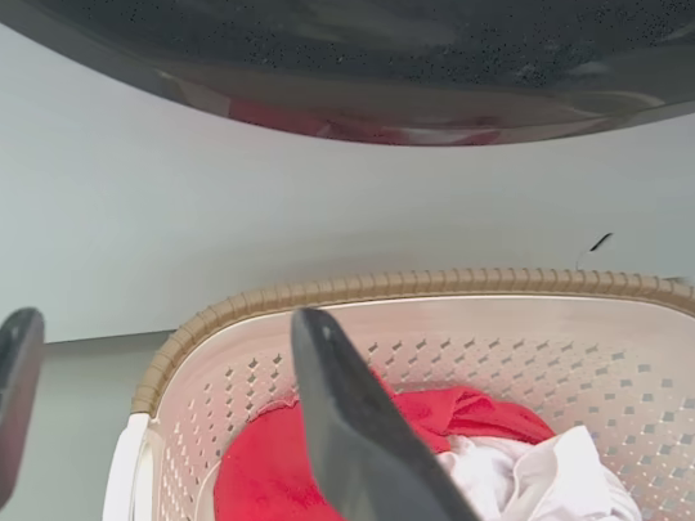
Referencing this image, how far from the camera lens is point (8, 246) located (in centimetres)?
28.6

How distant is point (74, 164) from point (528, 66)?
173 millimetres

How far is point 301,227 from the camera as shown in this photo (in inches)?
12.75

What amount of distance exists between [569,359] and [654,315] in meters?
0.042

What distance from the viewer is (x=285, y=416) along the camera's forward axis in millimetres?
316

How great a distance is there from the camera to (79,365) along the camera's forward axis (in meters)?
0.405

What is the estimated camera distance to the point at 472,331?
33.0 cm

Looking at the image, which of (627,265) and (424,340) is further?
(627,265)

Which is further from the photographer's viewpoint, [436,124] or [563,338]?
[563,338]

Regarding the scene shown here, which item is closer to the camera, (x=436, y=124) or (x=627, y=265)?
(x=436, y=124)

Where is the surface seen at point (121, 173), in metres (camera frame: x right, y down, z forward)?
(-0.096, -0.039, 0.264)

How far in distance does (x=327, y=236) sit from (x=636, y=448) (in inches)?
7.23

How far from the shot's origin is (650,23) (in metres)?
0.235

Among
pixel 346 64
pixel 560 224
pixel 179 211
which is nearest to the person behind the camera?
pixel 346 64

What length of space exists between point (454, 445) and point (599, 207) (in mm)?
143

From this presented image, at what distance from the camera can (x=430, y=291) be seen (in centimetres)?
31.0

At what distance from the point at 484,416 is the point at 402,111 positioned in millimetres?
186

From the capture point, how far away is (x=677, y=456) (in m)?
0.339

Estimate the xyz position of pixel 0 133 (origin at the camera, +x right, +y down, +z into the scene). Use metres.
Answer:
(-0.135, -0.053, 0.230)

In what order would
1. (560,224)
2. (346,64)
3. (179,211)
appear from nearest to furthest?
(346,64), (179,211), (560,224)

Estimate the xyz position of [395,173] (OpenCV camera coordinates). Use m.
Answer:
(0.020, -0.039, 0.306)

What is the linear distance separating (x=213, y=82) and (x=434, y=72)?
7.2cm

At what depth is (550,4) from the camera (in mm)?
220
